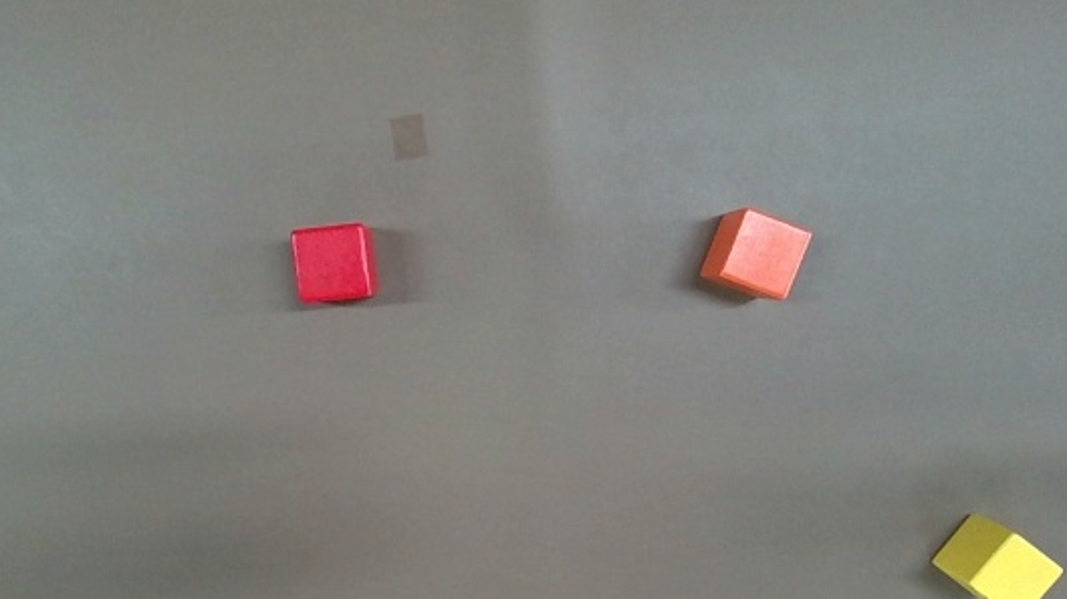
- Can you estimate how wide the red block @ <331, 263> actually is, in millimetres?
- about 56 mm
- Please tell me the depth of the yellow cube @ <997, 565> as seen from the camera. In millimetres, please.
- about 559 mm
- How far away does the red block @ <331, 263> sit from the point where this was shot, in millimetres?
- about 526 mm
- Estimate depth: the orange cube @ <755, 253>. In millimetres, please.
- about 526 mm
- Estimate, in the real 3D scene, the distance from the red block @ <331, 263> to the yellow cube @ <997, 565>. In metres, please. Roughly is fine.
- about 0.52 m
